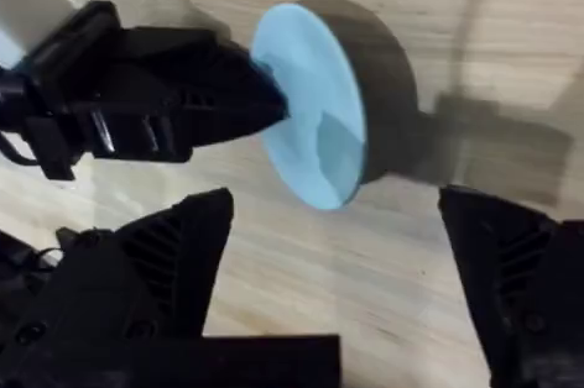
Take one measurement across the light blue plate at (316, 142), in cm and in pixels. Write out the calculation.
True span ≈ 11.0 cm
Edge pixels: (297, 5), (324, 208)
Apparent span = sqrt((324 - 297)^2 + (208 - 5)^2) = 205 px
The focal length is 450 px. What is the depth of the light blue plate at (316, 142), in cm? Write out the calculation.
Depth = focal length * true span / apparent span = 450 * 11.0 / 205 = 24.1 cm
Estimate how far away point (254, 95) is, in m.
0.26
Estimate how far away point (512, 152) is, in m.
0.22
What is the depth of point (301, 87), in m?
0.25
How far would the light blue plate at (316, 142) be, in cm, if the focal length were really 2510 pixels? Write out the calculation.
Depth = focal length * true span / apparent span = 2510 * 11.0 / 205 = 134.7 cm
